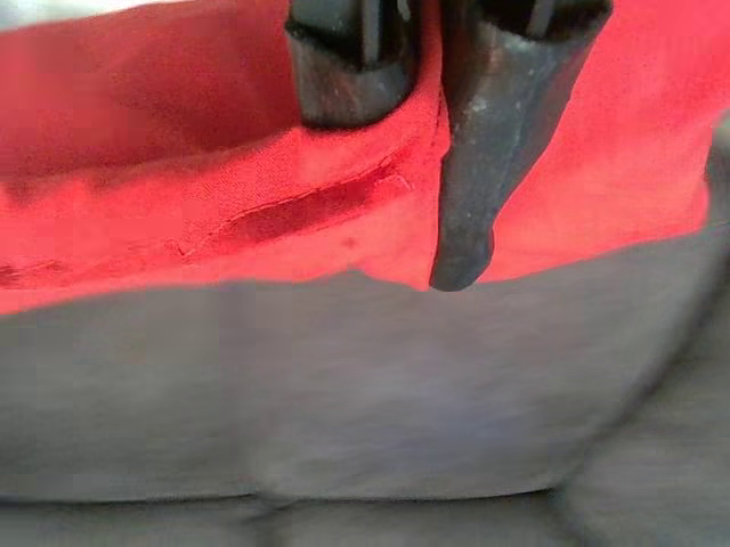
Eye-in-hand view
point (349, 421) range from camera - 49 centimeters
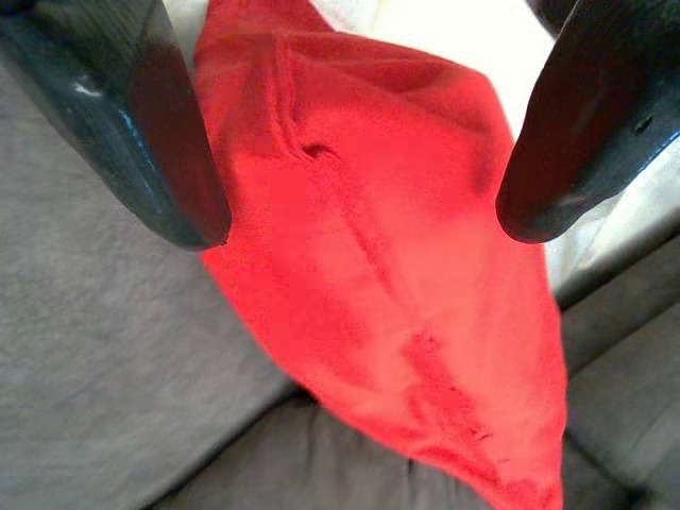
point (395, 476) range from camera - 24 centimeters
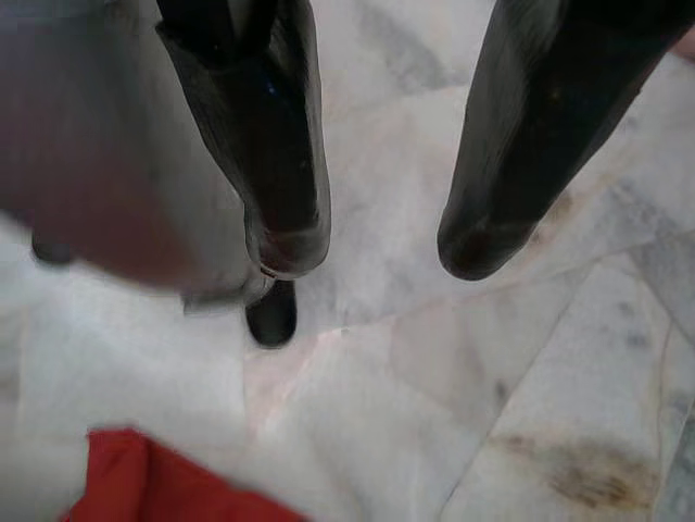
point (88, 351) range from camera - 56 centimeters
